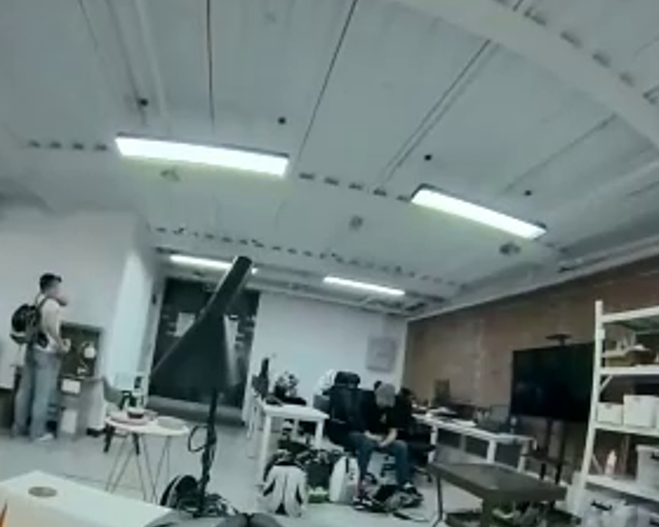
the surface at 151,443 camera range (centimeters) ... 327
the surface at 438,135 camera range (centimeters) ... 269
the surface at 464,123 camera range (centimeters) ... 255
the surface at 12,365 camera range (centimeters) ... 296
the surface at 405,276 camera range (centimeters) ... 554
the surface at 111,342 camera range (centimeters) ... 365
